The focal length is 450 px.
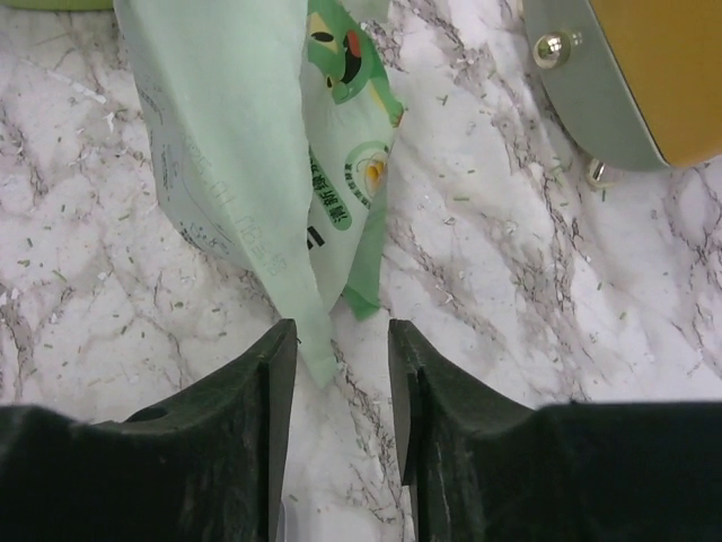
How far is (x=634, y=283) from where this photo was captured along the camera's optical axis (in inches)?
12.61

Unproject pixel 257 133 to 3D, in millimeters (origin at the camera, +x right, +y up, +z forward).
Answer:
(-39, 52, 166)

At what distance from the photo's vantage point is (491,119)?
1.151 feet

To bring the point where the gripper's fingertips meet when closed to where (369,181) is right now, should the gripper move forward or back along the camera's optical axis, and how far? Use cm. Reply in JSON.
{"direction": "forward", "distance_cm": 9.2}

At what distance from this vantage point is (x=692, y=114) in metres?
0.213

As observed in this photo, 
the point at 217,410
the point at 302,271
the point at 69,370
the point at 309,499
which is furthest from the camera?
the point at 69,370

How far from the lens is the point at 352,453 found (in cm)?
30.2

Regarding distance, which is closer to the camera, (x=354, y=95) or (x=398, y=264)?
(x=354, y=95)

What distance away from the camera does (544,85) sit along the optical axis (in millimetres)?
332

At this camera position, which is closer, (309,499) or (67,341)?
(309,499)

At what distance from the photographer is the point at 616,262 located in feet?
1.063

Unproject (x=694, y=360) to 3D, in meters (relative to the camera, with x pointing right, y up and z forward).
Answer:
(0.232, -0.061, 0.308)

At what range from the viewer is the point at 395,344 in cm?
11.7

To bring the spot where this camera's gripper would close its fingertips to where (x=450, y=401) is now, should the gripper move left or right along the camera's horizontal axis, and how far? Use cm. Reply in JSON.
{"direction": "right", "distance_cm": 2.3}

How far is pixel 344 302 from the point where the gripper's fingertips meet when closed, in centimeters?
17.5

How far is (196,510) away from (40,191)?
388 millimetres

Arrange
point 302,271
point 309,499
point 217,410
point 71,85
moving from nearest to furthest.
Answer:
point 217,410 < point 302,271 < point 309,499 < point 71,85

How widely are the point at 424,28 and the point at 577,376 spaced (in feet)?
0.985

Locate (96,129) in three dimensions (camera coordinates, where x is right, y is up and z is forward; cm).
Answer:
(-21.9, 11.8, 36.0)

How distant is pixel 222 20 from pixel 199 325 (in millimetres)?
222

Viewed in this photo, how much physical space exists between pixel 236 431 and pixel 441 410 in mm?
35

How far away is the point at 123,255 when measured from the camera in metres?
0.337

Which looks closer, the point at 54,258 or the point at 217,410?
the point at 217,410

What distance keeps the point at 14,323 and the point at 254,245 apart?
27.4 centimetres

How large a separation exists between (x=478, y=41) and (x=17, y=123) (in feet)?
1.276

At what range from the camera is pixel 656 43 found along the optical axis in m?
0.220

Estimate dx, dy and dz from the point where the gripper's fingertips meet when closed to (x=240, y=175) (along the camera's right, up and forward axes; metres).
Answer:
(-0.039, 0.055, 0.017)
